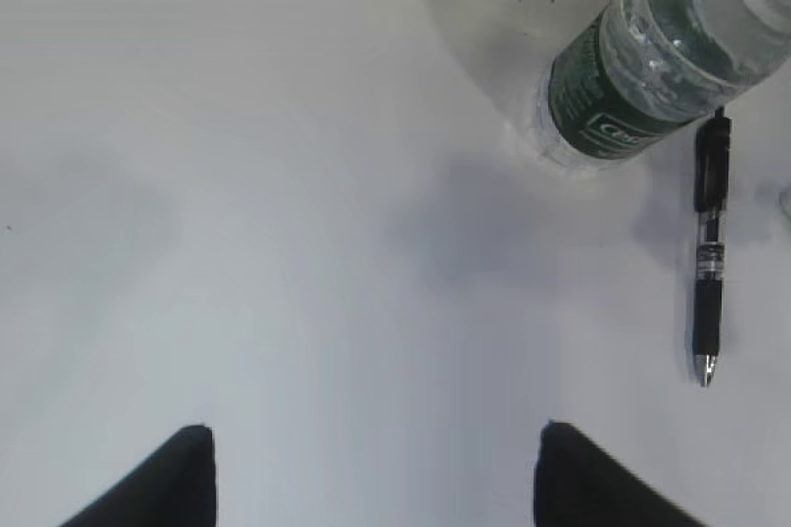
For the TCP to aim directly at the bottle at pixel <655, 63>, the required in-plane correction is 0.101 meters right and 0.067 meters up.
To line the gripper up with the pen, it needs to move 0.177 meters right.
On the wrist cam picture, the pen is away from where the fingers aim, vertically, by 0.030 meters up.
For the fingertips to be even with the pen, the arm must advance 0.249 meters.
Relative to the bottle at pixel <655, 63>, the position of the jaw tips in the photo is lower.
